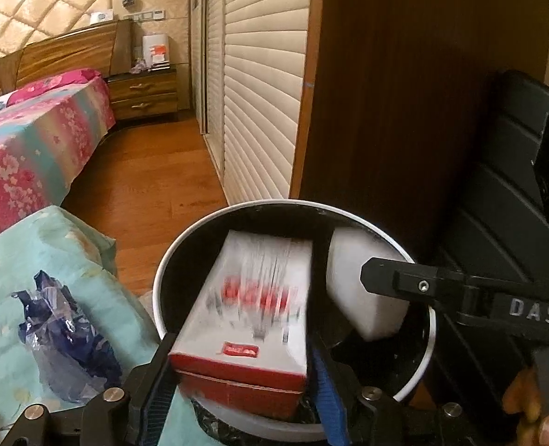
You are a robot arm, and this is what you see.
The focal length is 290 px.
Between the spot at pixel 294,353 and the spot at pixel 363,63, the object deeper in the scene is the spot at pixel 363,63.
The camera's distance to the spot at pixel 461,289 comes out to 10.6 centimeters.
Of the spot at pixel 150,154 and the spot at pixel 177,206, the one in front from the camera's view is the spot at pixel 177,206.
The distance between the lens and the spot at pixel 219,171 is 132.0 centimeters.
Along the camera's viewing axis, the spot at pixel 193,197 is 120.1 centimeters out.
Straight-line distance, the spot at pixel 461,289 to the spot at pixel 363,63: 30.2 centimeters.
